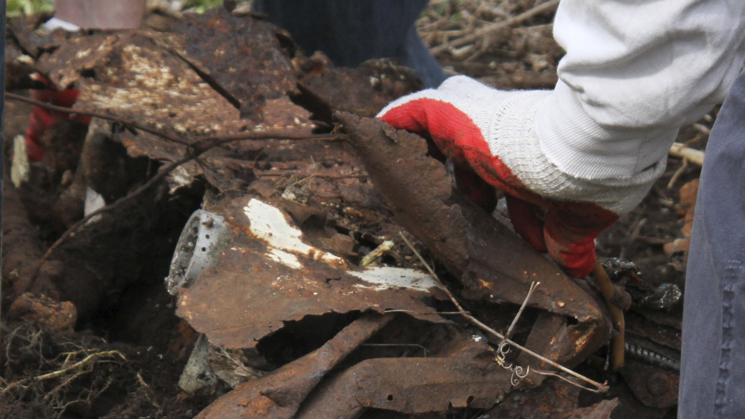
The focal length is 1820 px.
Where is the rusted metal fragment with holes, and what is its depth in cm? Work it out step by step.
Position in the image: (287, 282)
Opposite edges: (180, 291), (435, 285)
Size in pixels = sqrt((435 - 180)^2 + (291 - 285)^2) = 255 px
Actual size: about 17.0 cm
Depth = focal length * actual size / size in pixels = 1820 * 17.0 / 255 = 121.3 cm
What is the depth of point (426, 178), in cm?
120.7
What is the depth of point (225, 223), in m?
1.24
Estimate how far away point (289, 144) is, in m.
1.35
